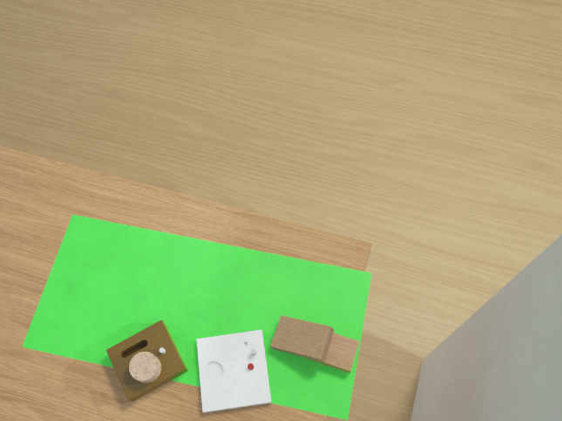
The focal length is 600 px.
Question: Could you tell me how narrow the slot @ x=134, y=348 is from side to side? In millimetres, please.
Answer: 11 mm.

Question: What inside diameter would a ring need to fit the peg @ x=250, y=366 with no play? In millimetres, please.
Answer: 9 mm.

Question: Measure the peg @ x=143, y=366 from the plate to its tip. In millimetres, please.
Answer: 24 mm.

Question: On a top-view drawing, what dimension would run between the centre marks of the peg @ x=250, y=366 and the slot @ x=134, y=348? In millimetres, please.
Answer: 175 mm.

